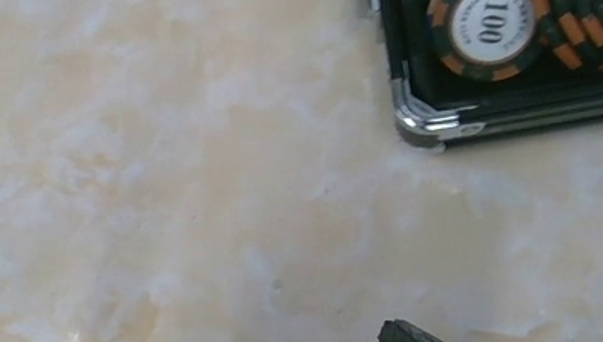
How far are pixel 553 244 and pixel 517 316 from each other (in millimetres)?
28

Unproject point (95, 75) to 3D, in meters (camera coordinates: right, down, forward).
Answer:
(-0.096, -0.045, 0.305)

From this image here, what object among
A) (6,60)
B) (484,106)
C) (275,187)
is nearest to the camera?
(484,106)

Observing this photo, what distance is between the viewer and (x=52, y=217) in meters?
0.284

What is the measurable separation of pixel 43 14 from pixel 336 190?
0.577 ft

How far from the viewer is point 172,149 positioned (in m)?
0.284

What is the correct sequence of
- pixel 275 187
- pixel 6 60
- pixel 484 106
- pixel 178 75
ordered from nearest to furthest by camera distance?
1. pixel 484 106
2. pixel 275 187
3. pixel 178 75
4. pixel 6 60

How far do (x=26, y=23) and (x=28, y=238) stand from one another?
0.369ft

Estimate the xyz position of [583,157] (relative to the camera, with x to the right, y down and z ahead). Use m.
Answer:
(0.097, -0.004, 0.251)

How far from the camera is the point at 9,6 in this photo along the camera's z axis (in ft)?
1.084

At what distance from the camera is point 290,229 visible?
26.2cm

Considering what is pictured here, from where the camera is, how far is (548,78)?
0.790 feet

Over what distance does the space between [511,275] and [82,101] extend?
19.7cm

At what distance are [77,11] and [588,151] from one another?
23.1 centimetres

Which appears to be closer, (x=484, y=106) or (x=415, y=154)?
(x=484, y=106)

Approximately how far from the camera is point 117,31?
311 mm

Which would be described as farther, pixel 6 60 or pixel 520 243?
pixel 6 60

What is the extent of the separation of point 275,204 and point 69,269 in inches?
3.70

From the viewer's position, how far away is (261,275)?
0.845ft

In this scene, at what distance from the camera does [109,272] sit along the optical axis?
0.886 feet

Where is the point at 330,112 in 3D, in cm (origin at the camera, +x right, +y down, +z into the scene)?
(1.1, -2.3, 27.5)

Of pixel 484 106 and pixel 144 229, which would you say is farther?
pixel 144 229

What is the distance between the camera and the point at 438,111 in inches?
9.01
